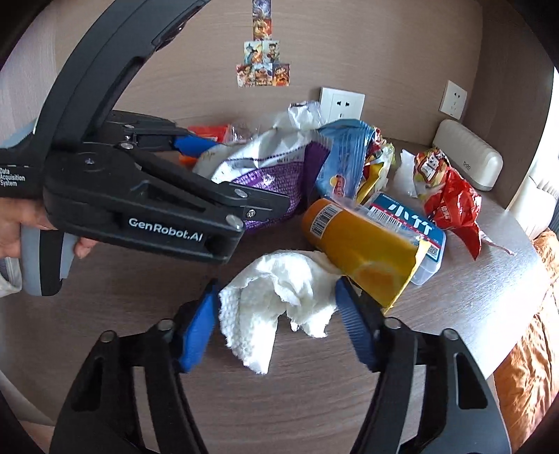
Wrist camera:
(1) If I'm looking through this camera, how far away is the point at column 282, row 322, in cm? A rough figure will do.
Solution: 13 cm
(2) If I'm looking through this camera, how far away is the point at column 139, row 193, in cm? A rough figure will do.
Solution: 6 cm
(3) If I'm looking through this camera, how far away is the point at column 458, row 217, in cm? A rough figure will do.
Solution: 16 cm
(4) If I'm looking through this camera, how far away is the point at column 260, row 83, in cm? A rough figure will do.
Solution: 29 cm
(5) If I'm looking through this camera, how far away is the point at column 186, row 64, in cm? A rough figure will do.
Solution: 24 cm
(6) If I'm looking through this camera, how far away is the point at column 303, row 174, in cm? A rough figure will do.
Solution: 13 cm
